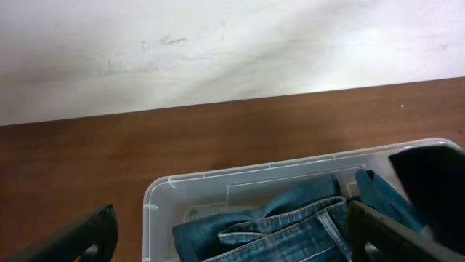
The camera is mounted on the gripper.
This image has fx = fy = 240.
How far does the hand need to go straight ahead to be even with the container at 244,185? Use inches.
7.0in.
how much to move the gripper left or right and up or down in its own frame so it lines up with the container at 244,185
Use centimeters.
1.6cm to the right and 13.0cm down.
